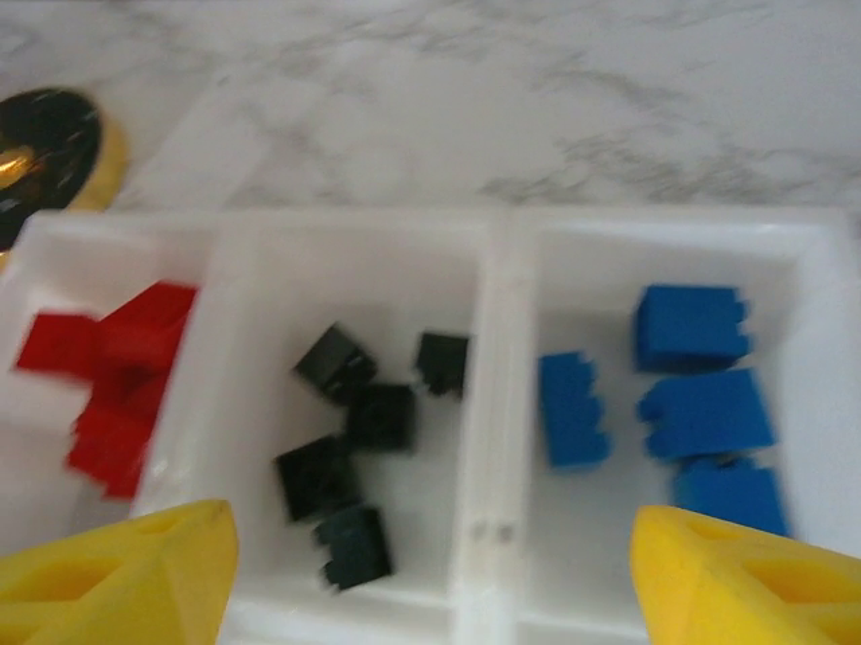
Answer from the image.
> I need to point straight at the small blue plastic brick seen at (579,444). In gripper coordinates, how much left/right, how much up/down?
6.0cm right, 6.4cm down.
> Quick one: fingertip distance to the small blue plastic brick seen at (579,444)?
14.1cm.
